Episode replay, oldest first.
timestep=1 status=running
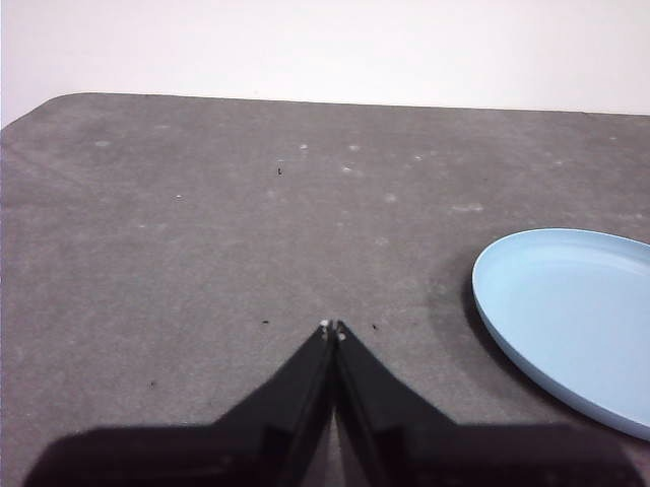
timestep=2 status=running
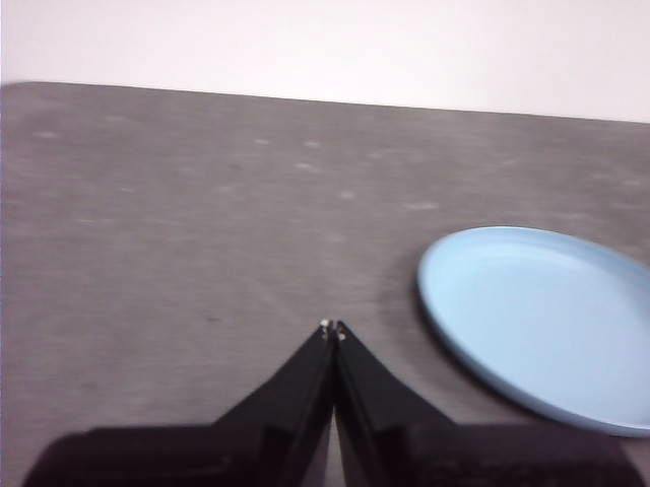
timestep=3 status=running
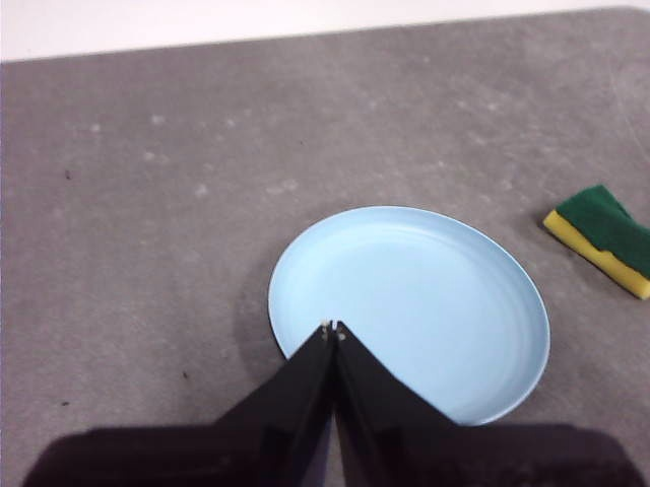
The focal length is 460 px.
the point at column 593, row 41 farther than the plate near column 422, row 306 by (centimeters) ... 44.7
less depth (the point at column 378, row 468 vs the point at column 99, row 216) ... point at column 378, row 468
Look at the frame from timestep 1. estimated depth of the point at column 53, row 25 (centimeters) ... 68.1
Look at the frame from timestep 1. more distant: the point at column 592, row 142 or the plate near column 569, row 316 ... point at column 592, row 142
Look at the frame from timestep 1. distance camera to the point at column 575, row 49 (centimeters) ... 74.4
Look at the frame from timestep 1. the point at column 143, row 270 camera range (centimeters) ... 35.1
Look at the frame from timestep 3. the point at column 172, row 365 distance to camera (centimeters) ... 32.2
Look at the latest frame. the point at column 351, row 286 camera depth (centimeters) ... 37.6
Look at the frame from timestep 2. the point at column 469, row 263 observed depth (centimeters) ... 38.3
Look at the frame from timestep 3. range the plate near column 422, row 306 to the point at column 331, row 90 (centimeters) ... 36.8
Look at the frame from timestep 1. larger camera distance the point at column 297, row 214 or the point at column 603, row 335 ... point at column 297, row 214
